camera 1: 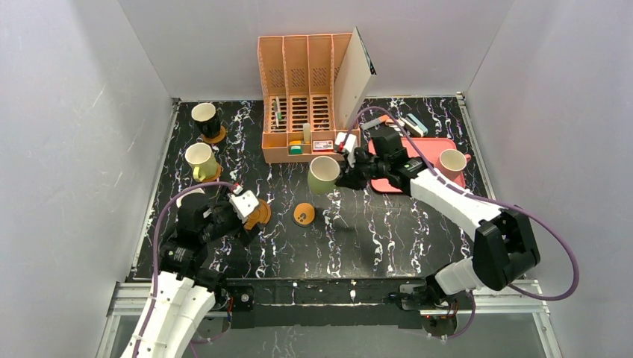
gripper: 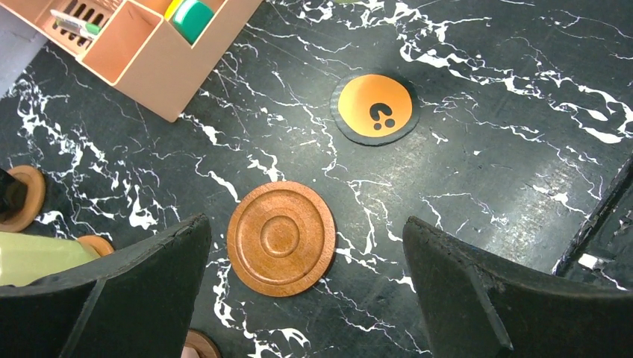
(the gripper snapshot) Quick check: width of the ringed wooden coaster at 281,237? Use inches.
4.3 inches.
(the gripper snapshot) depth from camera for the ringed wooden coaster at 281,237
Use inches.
12.2 inches.
